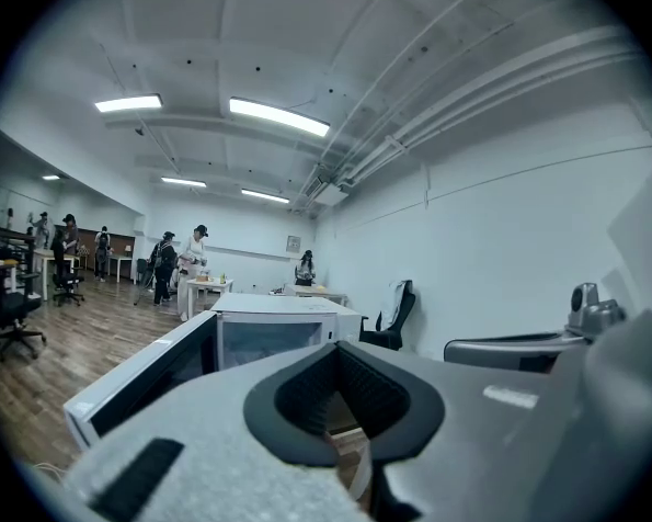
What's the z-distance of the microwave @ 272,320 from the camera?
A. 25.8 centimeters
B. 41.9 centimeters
B.
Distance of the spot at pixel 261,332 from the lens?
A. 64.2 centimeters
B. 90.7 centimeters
A.
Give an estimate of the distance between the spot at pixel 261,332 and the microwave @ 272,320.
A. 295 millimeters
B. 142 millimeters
A.
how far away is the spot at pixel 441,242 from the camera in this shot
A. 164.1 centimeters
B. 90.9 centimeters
A.
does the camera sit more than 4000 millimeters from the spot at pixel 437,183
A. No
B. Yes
A.
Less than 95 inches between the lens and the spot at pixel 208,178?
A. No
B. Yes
A.
